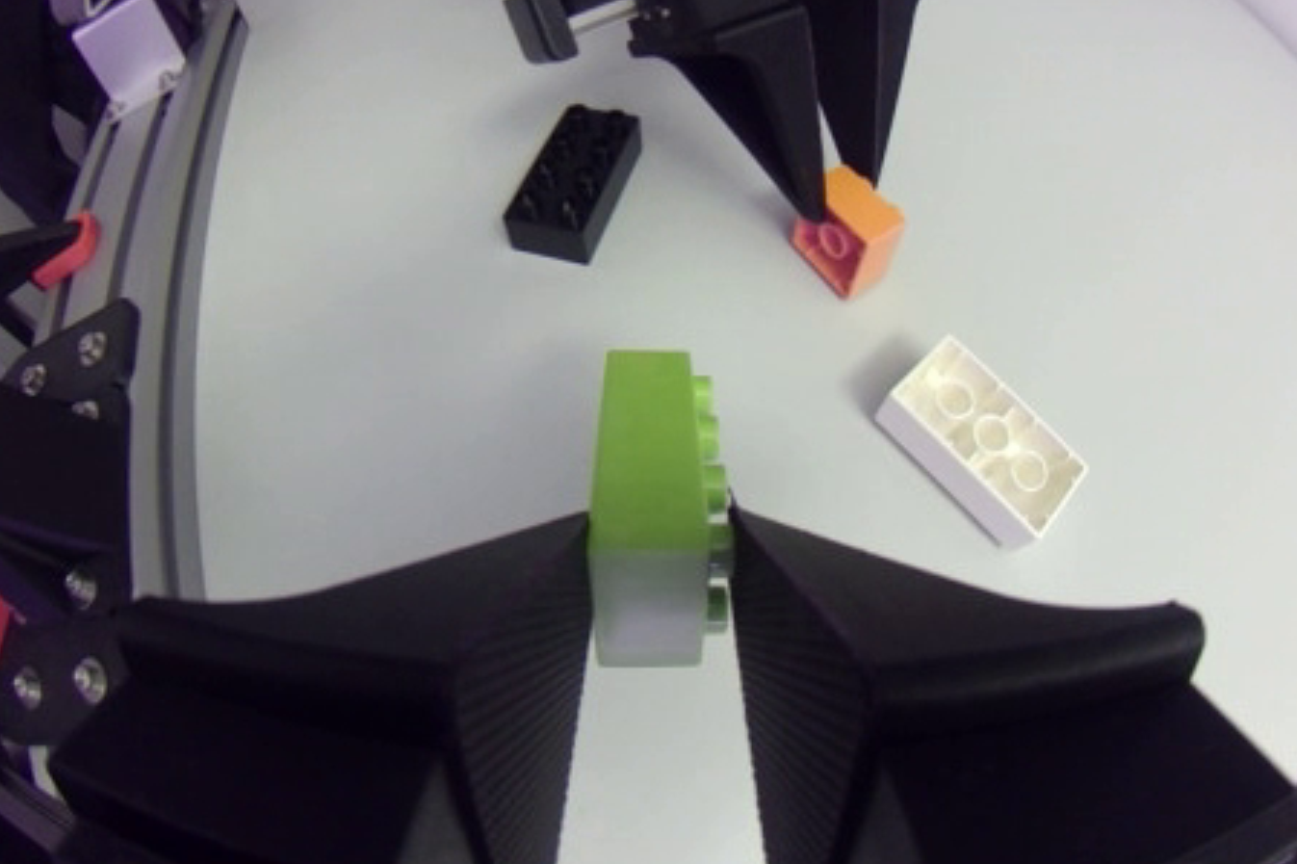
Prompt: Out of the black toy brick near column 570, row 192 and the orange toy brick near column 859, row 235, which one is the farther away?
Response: The black toy brick.

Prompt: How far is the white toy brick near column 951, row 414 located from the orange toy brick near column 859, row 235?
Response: 6.2 cm.

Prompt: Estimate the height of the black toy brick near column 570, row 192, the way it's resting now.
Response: 2.3 cm.

